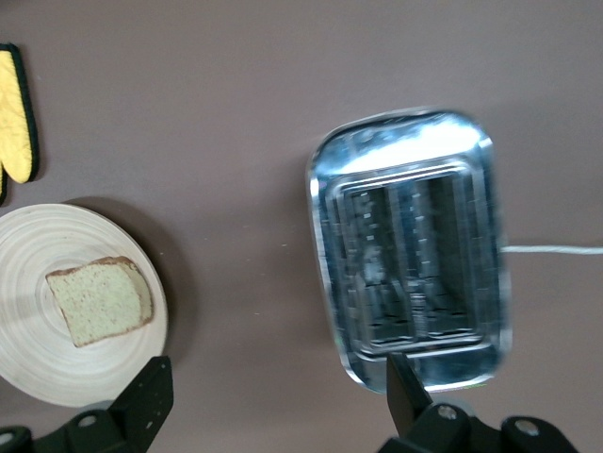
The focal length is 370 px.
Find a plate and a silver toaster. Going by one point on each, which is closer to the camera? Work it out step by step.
Plate: at (28, 367), depth: about 54.8 cm
Silver toaster: at (409, 255), depth: about 31.2 cm
Compare the depths: 31.2 < 54.8
Closer to the camera: silver toaster
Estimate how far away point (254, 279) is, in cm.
51.5
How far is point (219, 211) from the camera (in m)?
0.502
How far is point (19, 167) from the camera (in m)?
0.502
